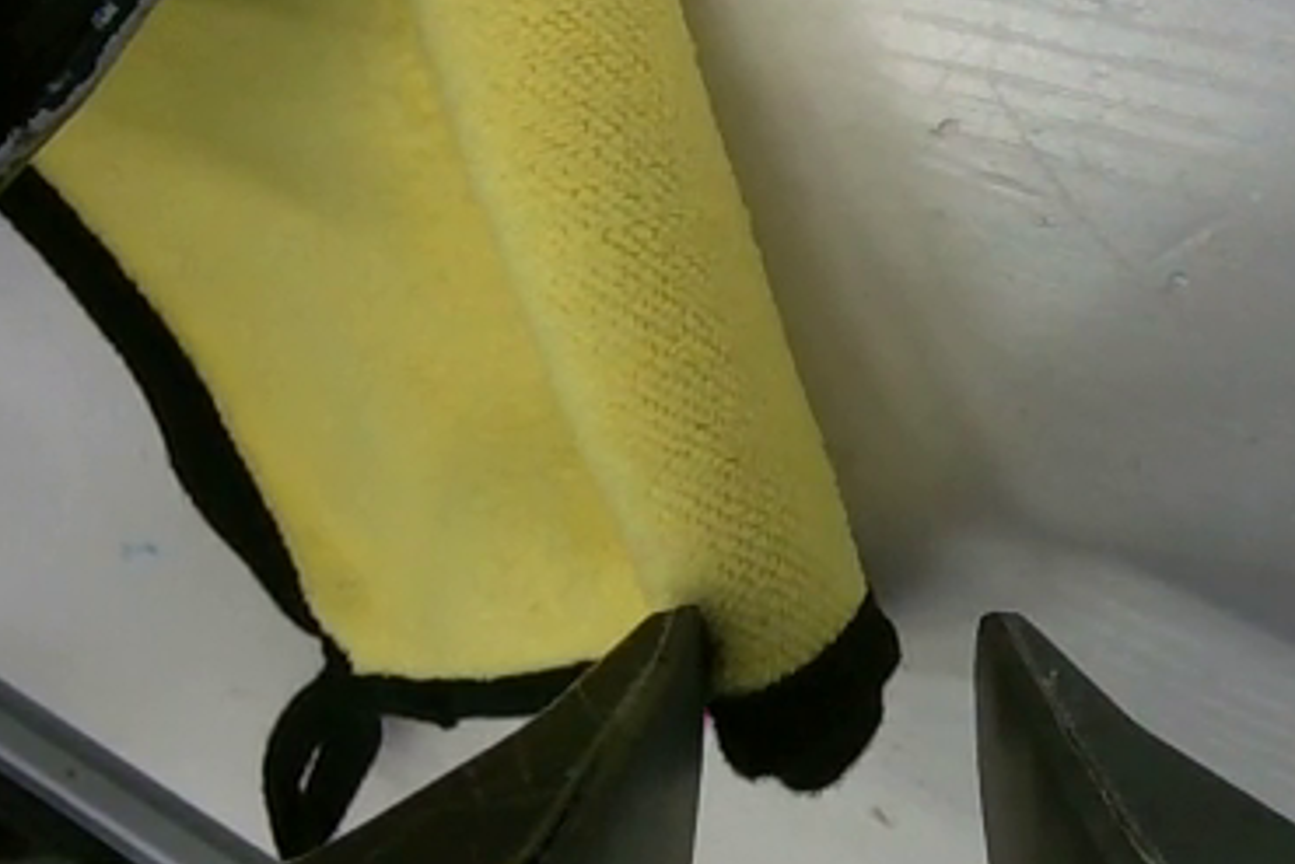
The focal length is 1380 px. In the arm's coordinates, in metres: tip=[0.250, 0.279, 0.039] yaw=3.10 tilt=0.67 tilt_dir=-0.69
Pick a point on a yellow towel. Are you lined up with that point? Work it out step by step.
Yellow towel: at (397, 159)
Going straight down, the gripper lands at: (970, 521)
Error right in the picture: about -0.078 m
Error up in the picture: about 0.038 m
Picture right, in the arm's axes = (cos(yaw), sin(yaw)) = (cos(3.10), sin(3.10)) = (-0.999, 0.042)
Picture up, in the arm's axes = (-sin(yaw), cos(yaw)) = (-0.042, -0.999)
Move = error right * picture right + error up * picture up = -0.078 * (-0.999, 0.042) + 0.038 * (-0.042, -0.999) = (0.076, -0.041) m
Target = tip + move = (0.250, 0.279) + (0.076, -0.041) = (0.326, 0.238) m
Distance to move = sqrt(0.076^2 + (-0.041)^2) = 0.086 m
Lined up (within 0.02 m)? 0.086 >= 0.02, so no
